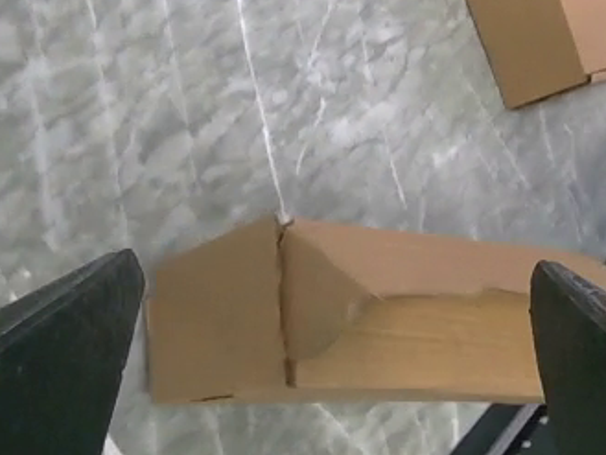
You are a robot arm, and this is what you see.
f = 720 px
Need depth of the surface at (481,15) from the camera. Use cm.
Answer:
44.1 centimetres.
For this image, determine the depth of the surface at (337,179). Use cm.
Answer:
36.9 centimetres.
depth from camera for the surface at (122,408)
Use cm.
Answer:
29.4 centimetres.
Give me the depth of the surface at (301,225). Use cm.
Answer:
23.8 centimetres.
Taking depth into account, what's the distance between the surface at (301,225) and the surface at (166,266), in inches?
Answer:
3.1 inches.
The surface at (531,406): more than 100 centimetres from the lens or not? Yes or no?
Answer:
No.
